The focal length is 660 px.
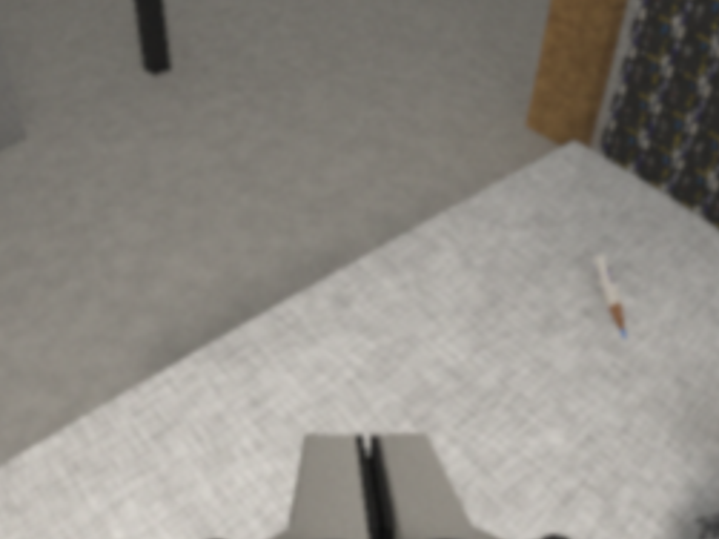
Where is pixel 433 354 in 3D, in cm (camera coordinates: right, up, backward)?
(6.4, -7.1, -55.5)

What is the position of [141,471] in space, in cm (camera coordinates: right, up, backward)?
(-16.0, -14.8, -45.0)

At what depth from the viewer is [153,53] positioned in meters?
2.373

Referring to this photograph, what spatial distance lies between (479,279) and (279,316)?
197 mm

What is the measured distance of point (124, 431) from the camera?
1.558 feet

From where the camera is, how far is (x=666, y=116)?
5.185ft

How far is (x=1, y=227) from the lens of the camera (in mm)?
1719

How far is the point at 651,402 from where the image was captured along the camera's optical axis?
52.8 cm

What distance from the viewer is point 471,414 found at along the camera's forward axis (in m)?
0.510

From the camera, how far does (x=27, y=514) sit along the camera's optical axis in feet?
1.352

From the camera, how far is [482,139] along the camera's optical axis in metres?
2.181
